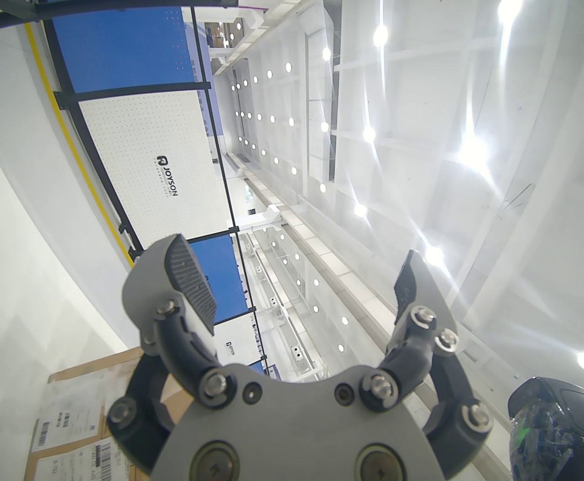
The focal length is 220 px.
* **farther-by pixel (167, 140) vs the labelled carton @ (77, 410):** 1.66 m
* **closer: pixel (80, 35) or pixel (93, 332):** Pixel (93, 332)
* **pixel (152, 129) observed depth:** 1.86 m
